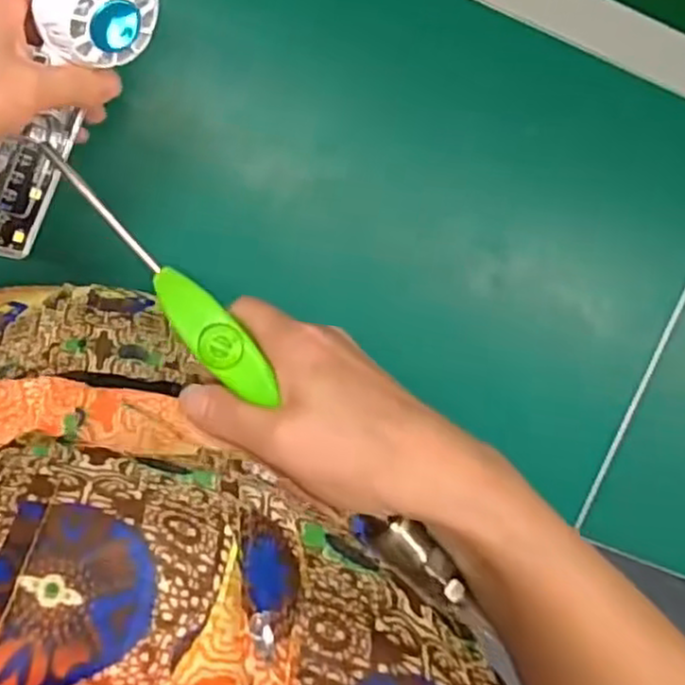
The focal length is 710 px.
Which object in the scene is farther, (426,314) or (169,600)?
(426,314)

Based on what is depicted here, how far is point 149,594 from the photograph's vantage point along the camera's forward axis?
0.178m

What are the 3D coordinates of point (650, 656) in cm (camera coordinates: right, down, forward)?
(10.6, 10.9, 31.2)

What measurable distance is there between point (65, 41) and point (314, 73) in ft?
0.923

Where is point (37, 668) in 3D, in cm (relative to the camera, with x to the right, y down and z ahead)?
(-6.7, 6.9, 15.8)

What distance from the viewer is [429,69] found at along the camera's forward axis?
21.69 inches

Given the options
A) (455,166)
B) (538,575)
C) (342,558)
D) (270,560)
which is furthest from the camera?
(455,166)

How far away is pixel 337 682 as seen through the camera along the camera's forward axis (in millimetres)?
198

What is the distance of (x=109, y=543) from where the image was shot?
17.5 cm

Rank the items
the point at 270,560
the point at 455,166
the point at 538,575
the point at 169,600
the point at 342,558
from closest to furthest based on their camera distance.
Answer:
1. the point at 169,600
2. the point at 270,560
3. the point at 342,558
4. the point at 538,575
5. the point at 455,166

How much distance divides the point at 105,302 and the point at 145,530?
0.838 ft

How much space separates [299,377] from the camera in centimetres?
29.7

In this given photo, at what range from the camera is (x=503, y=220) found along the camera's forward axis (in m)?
0.577

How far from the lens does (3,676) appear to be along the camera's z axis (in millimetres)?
152

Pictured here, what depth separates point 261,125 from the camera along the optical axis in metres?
0.577

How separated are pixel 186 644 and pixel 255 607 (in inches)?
0.76

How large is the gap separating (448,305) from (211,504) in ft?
1.373

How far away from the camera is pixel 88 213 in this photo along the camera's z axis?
0.576 m

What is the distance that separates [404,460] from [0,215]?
23.3cm

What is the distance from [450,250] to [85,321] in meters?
0.311

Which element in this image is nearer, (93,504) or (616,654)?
(93,504)

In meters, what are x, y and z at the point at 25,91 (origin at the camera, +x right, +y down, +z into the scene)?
(-0.148, -0.118, 0.301)

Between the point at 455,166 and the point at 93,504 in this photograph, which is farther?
the point at 455,166
